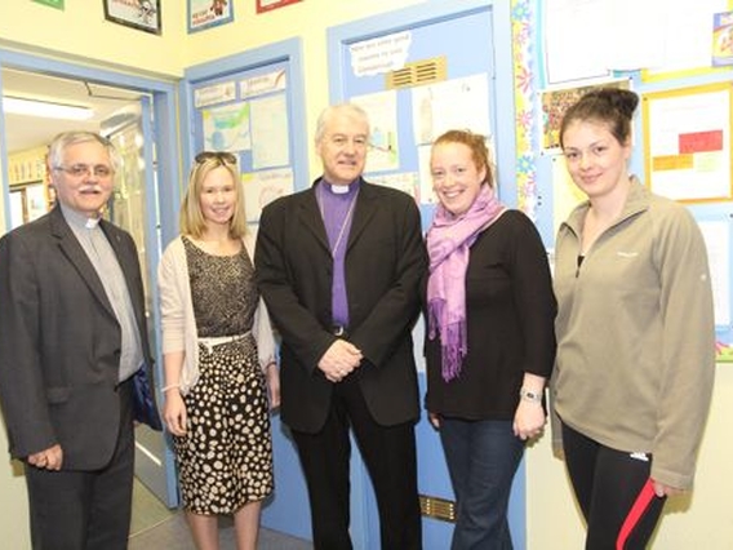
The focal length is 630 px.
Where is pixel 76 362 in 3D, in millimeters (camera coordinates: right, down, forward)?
(-812, 244, 1768)

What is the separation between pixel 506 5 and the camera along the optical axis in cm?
202

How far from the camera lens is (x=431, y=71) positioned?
2222 millimetres

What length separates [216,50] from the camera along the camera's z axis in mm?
2820

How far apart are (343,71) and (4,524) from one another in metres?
2.09

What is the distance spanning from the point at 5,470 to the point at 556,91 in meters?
2.32

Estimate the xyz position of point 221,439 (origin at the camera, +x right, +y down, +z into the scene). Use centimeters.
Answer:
(-48, 54, 207)

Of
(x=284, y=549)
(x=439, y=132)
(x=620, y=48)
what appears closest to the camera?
(x=620, y=48)

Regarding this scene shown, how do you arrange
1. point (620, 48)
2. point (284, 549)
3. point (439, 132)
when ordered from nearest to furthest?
1. point (620, 48)
2. point (439, 132)
3. point (284, 549)

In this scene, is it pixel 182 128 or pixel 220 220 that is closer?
pixel 220 220

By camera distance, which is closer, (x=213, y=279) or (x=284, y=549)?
(x=213, y=279)

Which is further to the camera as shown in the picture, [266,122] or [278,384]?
[266,122]

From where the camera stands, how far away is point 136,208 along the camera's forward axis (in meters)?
3.18

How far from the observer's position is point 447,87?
2193 mm

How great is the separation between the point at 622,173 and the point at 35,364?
62.0 inches

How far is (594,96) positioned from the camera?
1449 mm

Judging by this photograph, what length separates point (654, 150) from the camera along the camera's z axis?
182 cm

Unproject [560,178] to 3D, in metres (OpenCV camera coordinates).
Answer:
(0.61, -0.30, 1.99)

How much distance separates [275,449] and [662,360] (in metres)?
1.84

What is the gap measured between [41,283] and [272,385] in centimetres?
85

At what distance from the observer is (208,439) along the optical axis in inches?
81.0

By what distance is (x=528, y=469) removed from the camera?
213 cm

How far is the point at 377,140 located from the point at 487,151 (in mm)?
667
